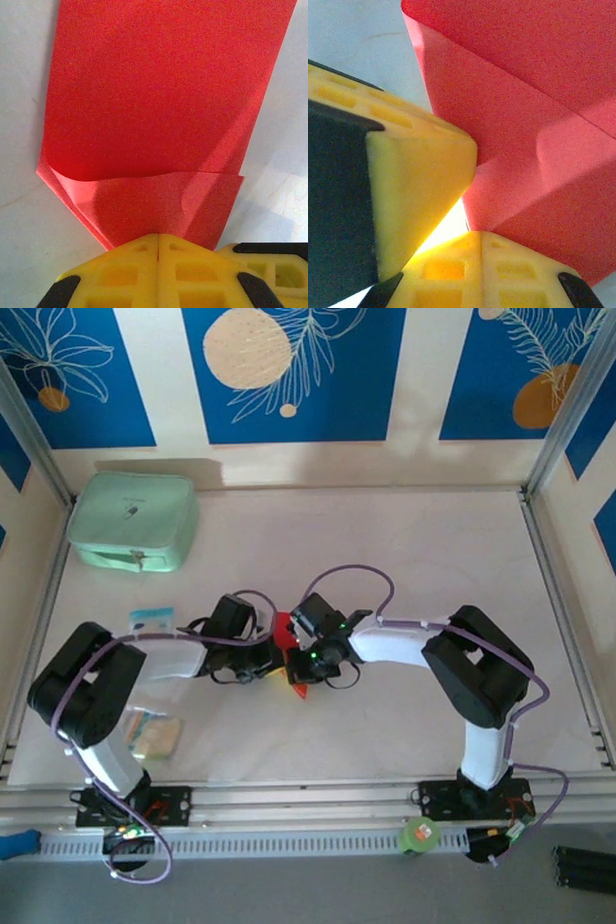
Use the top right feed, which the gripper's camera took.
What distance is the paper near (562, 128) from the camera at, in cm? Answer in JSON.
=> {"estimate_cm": 6.9}
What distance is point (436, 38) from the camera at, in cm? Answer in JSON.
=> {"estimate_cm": 8.3}
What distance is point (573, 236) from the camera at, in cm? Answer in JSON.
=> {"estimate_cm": 7.4}
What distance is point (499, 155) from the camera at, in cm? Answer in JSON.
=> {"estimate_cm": 8.0}
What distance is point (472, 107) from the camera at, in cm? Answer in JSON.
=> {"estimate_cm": 8.2}
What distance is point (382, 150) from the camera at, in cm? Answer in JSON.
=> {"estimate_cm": 4.6}
